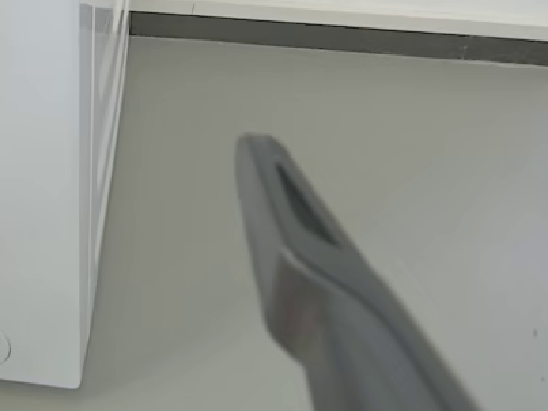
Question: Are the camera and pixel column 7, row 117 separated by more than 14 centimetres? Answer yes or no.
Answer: yes

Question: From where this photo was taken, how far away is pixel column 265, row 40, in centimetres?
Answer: around 101.0 centimetres

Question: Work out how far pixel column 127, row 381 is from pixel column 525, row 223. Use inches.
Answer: around 19.2 inches

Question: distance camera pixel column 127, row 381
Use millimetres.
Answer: around 615 millimetres

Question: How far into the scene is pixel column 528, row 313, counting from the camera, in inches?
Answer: around 29.8 inches

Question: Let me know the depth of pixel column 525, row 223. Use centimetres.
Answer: around 84.8 centimetres

